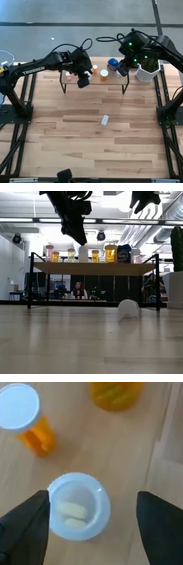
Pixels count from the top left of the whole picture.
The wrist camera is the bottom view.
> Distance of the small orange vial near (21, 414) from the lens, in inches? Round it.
Approximately 5in.
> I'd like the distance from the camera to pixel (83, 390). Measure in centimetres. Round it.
Approximately 19cm.
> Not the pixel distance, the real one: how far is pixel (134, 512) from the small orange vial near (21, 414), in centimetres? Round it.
Approximately 10cm.
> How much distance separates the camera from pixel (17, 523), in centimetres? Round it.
Approximately 7cm.
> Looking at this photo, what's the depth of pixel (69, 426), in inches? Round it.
Approximately 7in.
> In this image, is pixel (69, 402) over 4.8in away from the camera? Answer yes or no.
Yes.
